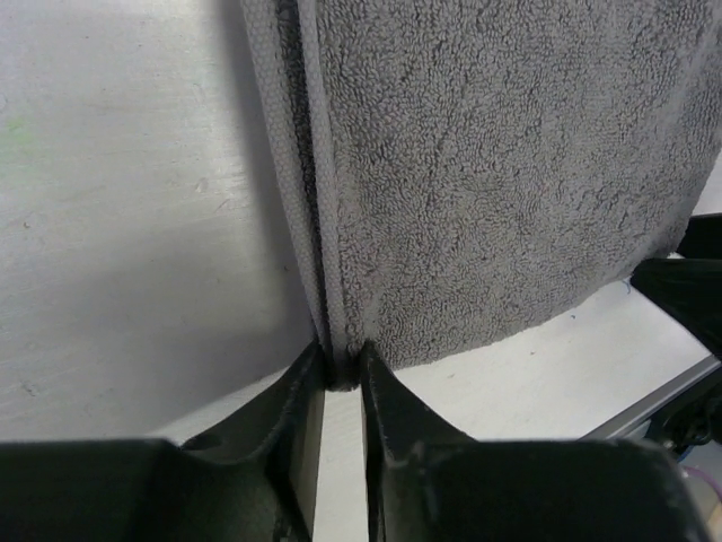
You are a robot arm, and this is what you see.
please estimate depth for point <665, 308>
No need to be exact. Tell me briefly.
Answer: 19 cm or so.
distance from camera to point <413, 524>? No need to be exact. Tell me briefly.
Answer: Depth: 4 cm.
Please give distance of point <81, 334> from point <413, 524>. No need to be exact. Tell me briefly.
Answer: approx 11 cm
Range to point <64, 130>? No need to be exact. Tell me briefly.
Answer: Depth: 9 cm.
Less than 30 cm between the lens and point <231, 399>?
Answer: yes
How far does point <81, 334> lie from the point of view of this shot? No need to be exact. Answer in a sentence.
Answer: It's about 11 cm away.
